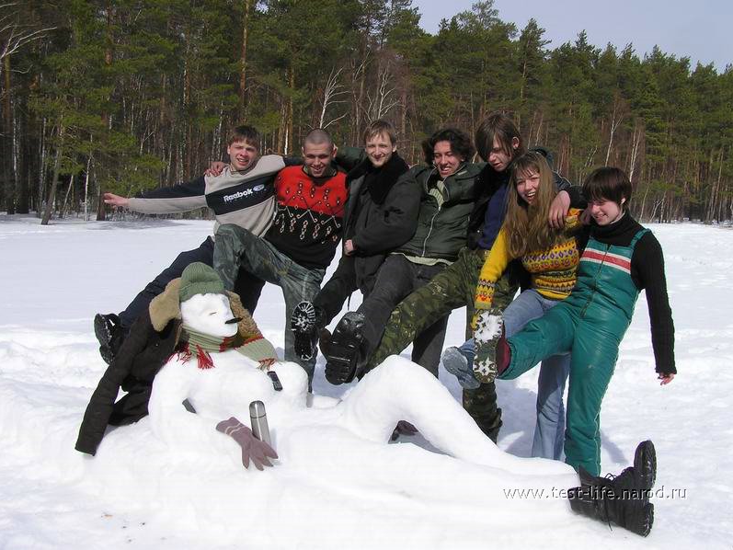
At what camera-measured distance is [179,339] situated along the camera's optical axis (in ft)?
9.94

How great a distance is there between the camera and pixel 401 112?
2847 centimetres

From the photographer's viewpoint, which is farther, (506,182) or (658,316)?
(506,182)

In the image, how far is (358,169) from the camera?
3707 mm

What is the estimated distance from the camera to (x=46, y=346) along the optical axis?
17.8 ft

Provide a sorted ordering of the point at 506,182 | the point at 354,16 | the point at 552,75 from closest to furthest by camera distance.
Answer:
the point at 506,182
the point at 354,16
the point at 552,75

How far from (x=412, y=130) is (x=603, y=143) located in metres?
16.3

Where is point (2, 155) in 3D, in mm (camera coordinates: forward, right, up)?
(26016, -16370, 5353)

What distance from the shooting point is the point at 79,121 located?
742 inches

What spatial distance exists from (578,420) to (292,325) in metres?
1.51

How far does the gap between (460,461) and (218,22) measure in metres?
25.8

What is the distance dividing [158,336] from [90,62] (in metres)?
19.1

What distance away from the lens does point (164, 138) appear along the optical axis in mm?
29522

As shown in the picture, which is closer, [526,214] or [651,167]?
[526,214]

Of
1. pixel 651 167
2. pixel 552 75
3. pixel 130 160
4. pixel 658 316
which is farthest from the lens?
pixel 651 167

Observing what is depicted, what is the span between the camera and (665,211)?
4755 centimetres

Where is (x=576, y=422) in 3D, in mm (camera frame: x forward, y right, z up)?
(2894, 1047, -737)

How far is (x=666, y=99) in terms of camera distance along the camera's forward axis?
43.1 meters

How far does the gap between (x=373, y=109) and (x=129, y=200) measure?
24171 millimetres

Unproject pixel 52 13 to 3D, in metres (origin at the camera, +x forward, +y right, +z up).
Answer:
(21.96, -11.90, 9.92)

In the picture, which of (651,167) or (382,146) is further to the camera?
(651,167)

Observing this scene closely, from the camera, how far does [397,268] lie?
3.42 metres

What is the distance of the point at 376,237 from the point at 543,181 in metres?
1.00
